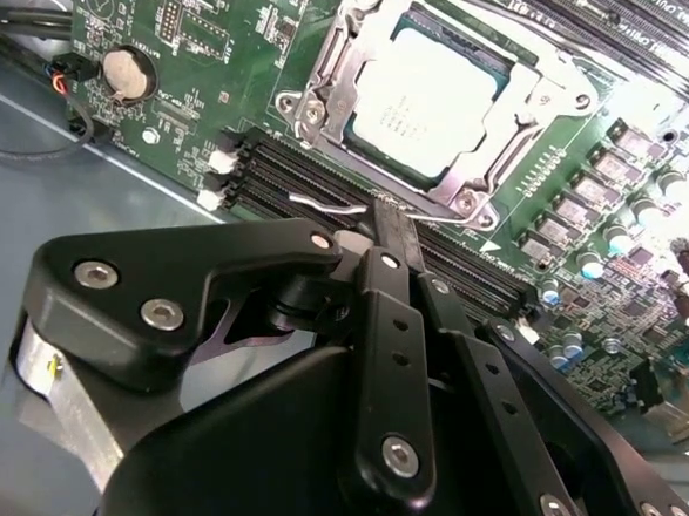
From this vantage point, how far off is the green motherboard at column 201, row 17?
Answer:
Around 7.1 in.
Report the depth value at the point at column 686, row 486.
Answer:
I'd say 6.5 in.
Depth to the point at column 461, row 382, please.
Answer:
Roughly 3.7 in from the viewpoint.
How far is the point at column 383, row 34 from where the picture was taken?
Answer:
6.3 in or so.
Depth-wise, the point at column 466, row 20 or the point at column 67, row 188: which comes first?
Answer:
Going with the point at column 466, row 20.
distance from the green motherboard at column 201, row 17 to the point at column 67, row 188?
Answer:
Roughly 3.6 in in a straight line.
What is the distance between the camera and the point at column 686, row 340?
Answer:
That's 7.8 in.
